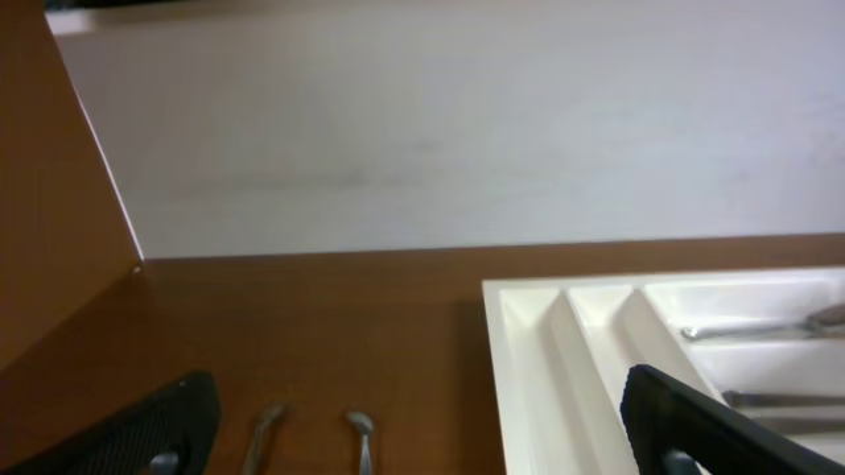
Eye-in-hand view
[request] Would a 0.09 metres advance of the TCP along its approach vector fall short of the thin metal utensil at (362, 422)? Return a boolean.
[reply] True
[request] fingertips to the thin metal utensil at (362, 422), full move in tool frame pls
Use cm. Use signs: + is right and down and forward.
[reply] -5.7, 25.7, 21.1
